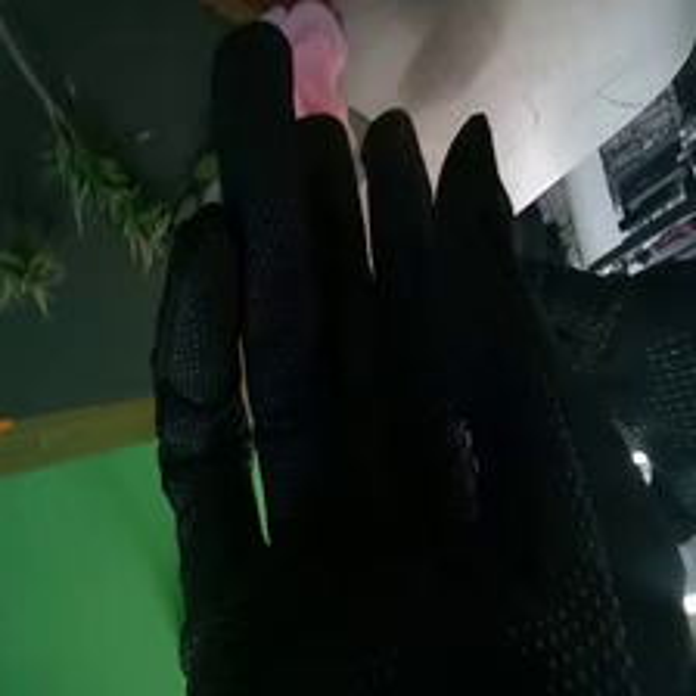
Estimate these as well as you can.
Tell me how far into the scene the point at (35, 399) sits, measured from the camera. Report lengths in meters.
0.276 meters.
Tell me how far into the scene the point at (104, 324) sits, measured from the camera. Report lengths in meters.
0.244 meters.
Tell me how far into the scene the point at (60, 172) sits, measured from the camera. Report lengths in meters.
0.144 meters.
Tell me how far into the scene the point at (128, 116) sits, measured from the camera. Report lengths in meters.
0.145 meters.
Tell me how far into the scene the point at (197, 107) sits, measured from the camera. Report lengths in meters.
0.156 meters.
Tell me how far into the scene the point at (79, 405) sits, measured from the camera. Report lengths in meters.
0.315 meters.
